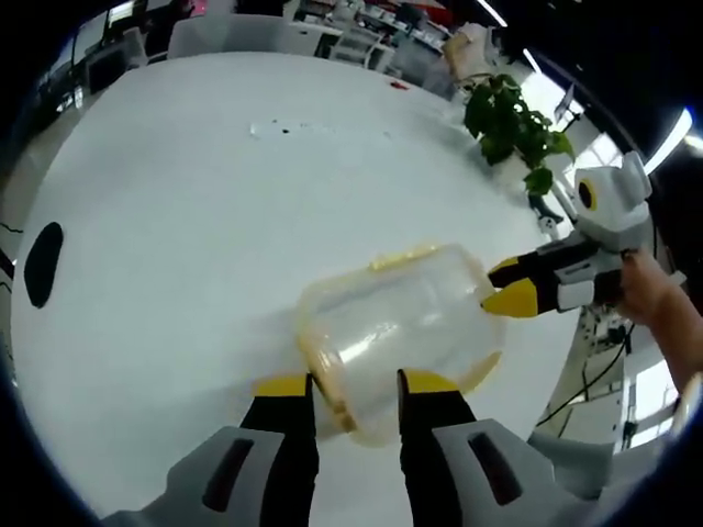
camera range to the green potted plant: 16.7 inches
